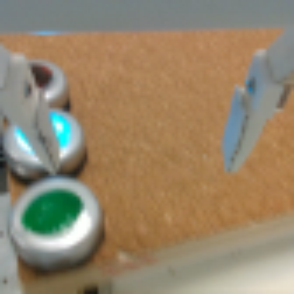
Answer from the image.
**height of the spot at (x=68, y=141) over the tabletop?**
Its height is 3.7 cm.

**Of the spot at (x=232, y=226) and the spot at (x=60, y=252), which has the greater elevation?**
The spot at (x=60, y=252) is higher.

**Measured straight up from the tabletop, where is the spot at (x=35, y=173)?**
Its height is 2.5 cm.

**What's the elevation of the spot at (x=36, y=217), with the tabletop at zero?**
Its height is 3.7 cm.

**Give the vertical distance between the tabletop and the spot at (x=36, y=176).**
Its height is 2.2 cm.

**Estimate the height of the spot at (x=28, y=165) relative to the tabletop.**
Its height is 3.3 cm.

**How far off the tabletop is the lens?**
The camera is at 28.3 cm.

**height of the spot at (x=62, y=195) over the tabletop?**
It's 3.7 cm up.

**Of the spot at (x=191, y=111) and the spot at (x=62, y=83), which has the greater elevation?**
The spot at (x=62, y=83) is higher.

